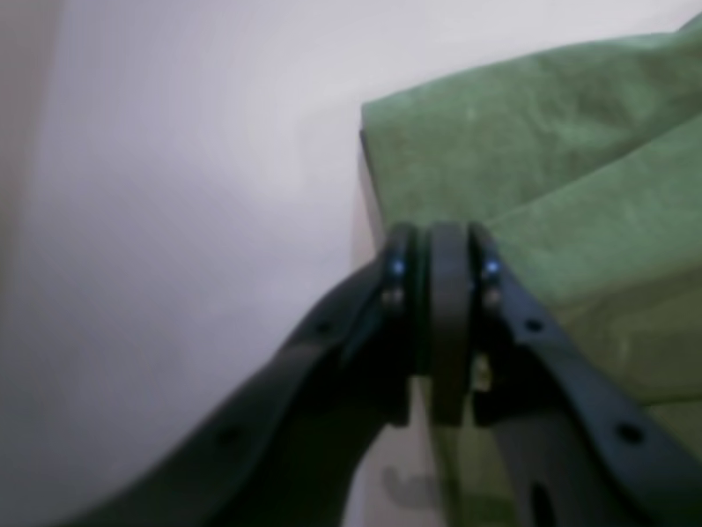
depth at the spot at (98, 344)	9 in
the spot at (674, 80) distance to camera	6 in
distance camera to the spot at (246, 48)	8 in
